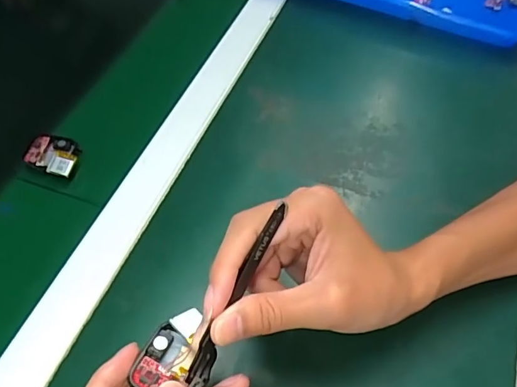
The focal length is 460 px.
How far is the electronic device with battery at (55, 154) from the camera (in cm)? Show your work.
Opposite edges: (28, 147), (77, 163)
Physical span ≈ 4.7 cm
Span in pixels = √((77 − 28)² + (163 − 147)²) = 52 px
Distance from the camera = focal length × physical span / span in pixels = 460 × 4.7 / 52 = 41.6 cm
